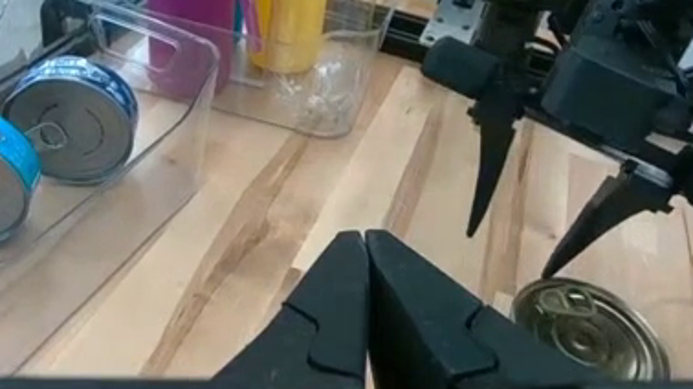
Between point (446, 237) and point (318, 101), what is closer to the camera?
point (446, 237)

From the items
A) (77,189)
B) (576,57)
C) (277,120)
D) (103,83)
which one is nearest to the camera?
(576,57)

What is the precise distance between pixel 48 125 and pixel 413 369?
37.8 centimetres

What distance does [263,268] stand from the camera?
15.41 inches

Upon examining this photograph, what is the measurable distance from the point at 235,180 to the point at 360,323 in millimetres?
388

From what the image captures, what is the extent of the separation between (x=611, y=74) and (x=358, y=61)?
302mm

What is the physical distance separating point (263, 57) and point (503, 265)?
271mm

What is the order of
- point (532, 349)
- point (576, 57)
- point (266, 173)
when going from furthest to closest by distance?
1. point (266, 173)
2. point (576, 57)
3. point (532, 349)

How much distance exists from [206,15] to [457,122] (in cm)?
24.7

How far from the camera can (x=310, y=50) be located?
53.1 cm

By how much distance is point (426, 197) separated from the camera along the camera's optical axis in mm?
471

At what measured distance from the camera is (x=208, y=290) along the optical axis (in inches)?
14.57

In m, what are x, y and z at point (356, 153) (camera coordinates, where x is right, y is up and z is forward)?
(0.008, 0.035, 0.500)

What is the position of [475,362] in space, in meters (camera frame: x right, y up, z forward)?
(0.013, -0.017, 0.064)

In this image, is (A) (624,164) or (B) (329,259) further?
(A) (624,164)

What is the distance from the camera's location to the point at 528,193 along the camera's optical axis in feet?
1.631

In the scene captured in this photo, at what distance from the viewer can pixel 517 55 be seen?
60.3 cm

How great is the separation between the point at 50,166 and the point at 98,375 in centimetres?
16.2

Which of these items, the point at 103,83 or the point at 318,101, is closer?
the point at 103,83

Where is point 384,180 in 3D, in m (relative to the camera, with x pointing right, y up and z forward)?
(0.029, 0.012, 0.479)

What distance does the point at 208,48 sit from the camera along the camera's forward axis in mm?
396

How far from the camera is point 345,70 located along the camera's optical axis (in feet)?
1.779

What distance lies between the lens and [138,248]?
1.263ft
